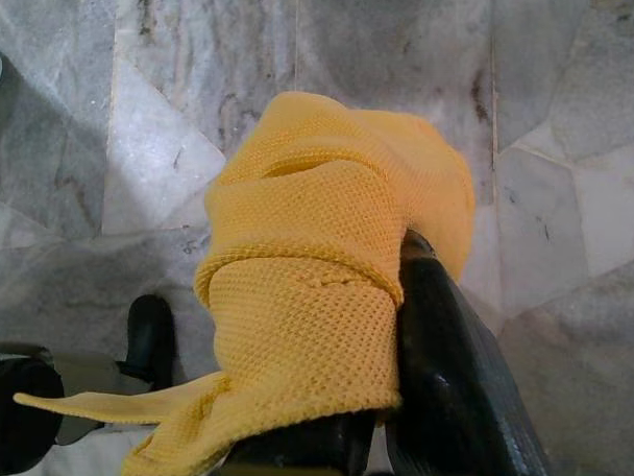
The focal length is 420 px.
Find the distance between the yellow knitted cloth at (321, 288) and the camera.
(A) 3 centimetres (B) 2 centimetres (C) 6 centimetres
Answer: C
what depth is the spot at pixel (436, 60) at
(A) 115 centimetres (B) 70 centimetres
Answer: B
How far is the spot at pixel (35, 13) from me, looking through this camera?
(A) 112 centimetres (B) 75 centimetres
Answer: B
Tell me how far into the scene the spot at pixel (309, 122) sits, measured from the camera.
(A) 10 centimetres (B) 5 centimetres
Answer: A
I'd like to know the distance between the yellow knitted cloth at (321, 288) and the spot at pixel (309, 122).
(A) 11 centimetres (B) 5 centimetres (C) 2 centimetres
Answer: B
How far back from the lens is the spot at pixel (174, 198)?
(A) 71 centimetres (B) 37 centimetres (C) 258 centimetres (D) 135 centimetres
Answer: A
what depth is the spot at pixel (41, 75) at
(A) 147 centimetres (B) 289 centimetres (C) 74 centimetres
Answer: C
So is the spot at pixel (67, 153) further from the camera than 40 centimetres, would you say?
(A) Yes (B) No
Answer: A
